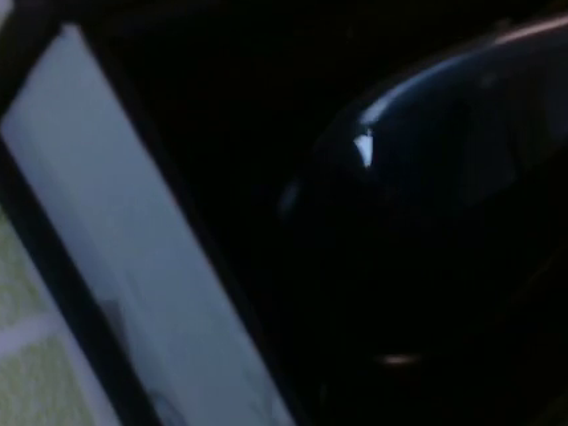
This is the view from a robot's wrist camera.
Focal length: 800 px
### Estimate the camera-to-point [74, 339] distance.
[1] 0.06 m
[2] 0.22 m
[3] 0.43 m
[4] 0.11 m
4

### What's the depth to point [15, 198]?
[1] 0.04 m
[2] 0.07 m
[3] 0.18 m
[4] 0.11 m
4

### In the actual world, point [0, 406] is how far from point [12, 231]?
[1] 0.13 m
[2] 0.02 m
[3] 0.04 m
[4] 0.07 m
2

